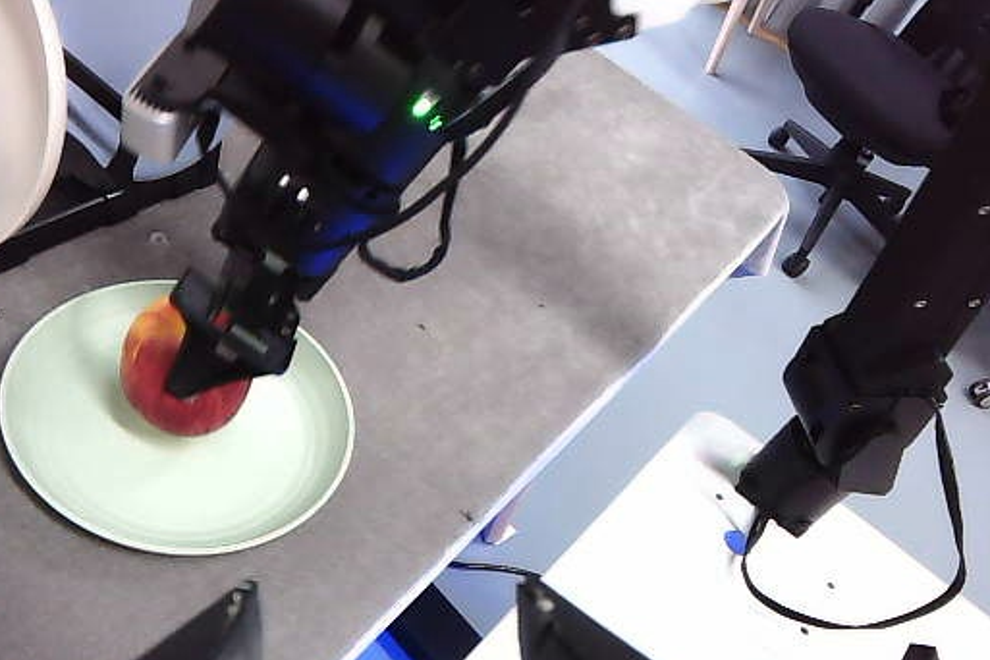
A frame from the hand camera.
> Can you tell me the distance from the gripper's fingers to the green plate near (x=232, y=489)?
38.4 cm in a straight line.
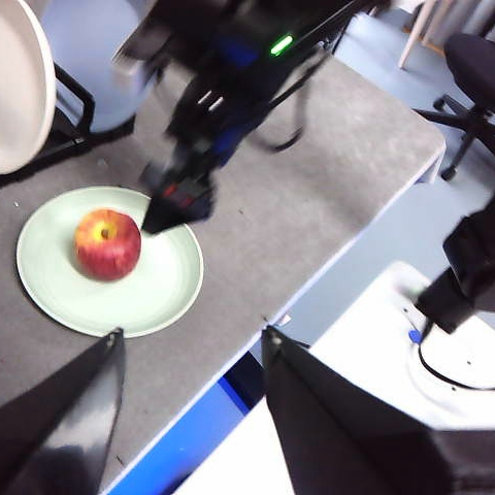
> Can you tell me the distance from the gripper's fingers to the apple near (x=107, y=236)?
35.1 cm in a straight line.
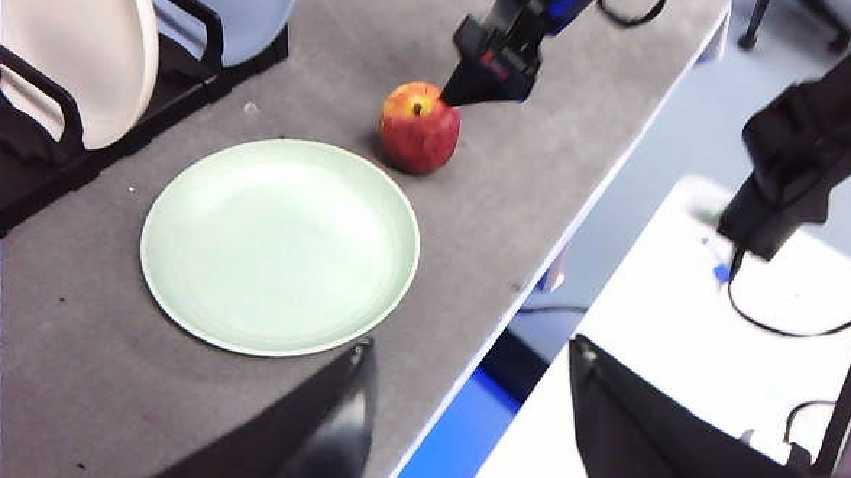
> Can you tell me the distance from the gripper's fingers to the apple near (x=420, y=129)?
43.1 cm in a straight line.
